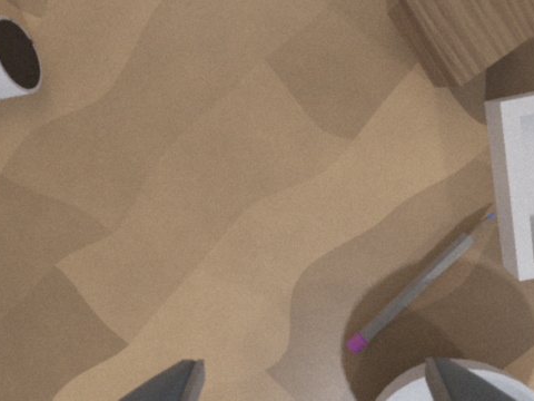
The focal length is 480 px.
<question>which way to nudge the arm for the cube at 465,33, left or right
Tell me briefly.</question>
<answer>Right for the cube at 465,33.</answer>
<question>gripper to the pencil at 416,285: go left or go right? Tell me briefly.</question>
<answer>Confirmed: right.</answer>
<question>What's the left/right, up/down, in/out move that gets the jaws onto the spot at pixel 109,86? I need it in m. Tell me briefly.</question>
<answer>Looks like 0.10 meters left, 0.06 meters up and 0.14 meters forward.</answer>
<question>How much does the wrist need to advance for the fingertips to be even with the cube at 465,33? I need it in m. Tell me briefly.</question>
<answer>That'd be 0.10 meters.</answer>
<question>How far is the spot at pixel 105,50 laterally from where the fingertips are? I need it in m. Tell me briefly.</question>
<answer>Estimate: 0.10 meters left.</answer>
